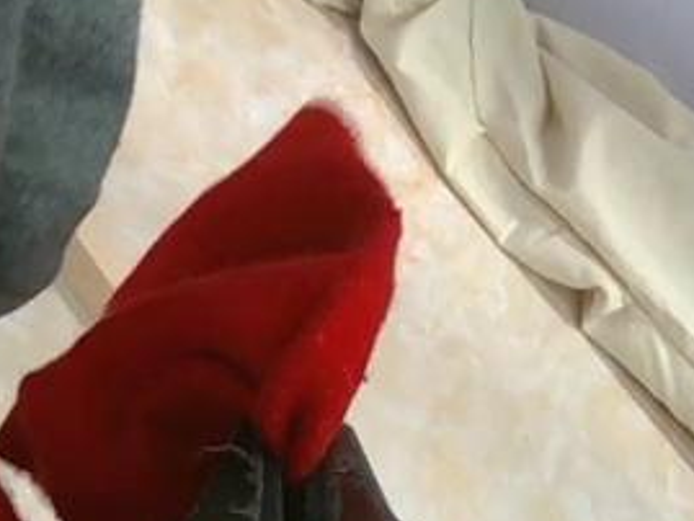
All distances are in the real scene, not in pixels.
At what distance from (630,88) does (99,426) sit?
1.726 feet

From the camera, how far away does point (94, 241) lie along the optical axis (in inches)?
17.60

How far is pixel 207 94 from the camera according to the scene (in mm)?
527

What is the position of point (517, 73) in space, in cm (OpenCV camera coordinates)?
(9.3, -10.3, 62.4)

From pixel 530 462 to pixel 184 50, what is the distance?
259 mm

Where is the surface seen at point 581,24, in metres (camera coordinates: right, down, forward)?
(0.139, -0.141, 0.679)

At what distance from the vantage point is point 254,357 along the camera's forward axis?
12.9 cm

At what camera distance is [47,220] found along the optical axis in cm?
17.5

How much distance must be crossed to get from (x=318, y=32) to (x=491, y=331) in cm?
18.1

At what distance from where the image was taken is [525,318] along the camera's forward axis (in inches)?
23.31

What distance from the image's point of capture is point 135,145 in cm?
48.6

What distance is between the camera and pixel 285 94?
1.831ft

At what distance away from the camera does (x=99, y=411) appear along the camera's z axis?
15.2 cm

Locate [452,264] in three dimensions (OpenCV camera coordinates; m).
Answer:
(0.053, 0.002, 0.577)

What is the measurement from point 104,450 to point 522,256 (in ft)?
1.545

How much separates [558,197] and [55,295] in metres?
0.285

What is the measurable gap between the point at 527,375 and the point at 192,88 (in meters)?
0.221

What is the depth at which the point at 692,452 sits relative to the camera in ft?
2.053
